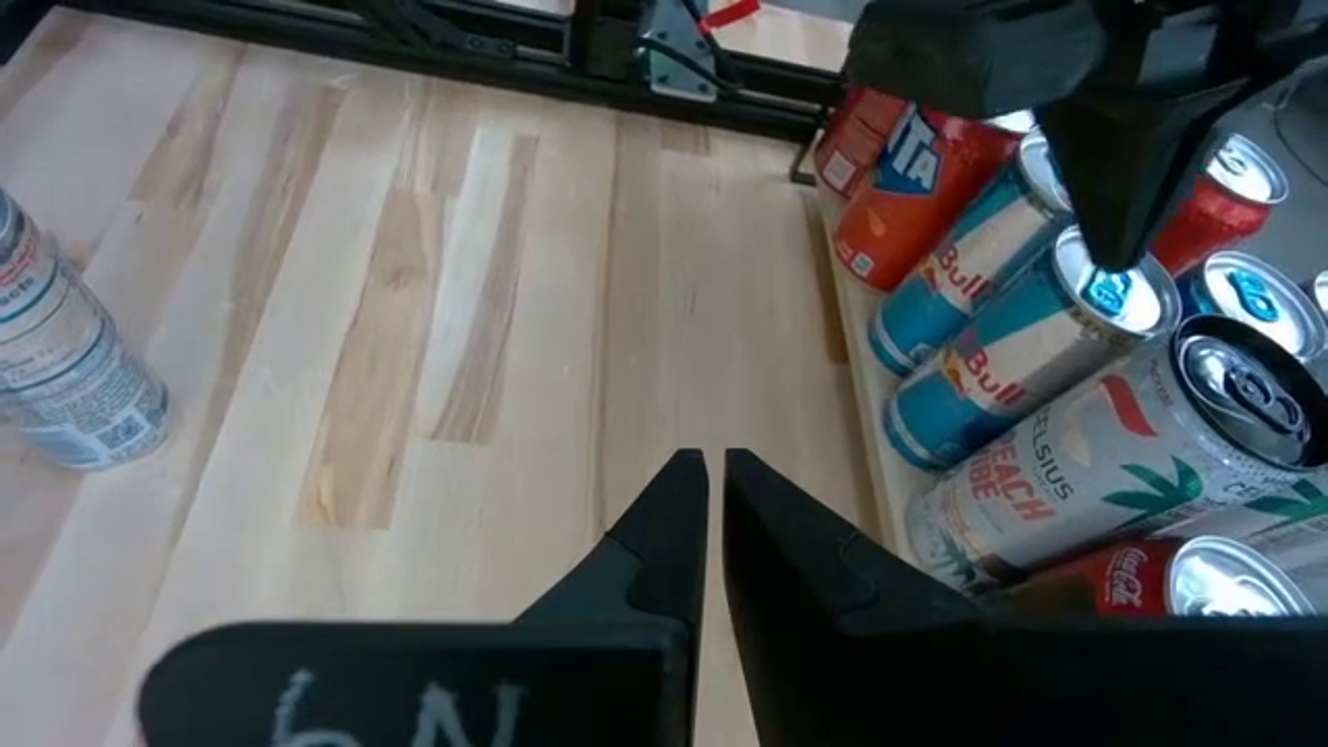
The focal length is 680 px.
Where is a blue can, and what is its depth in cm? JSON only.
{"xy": [1017, 216], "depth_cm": 28.0}
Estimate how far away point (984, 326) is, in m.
0.285
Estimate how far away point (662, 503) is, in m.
0.083
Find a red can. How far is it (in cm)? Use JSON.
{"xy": [947, 152], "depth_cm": 31.9}
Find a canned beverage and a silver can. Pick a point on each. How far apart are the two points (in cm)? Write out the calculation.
Canned beverage: pixel (1075, 312), depth ≈ 24.3 cm
Silver can: pixel (1183, 434), depth ≈ 19.7 cm
Gap across the image ≈ 4.0 cm
Depth gap = 24.3 - 19.7 = 4.6 cm
Distance = √(gap across the image² + depth gap²) = √(4.0² + 4.6²) = 6.1 cm
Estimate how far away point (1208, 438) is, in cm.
19.2
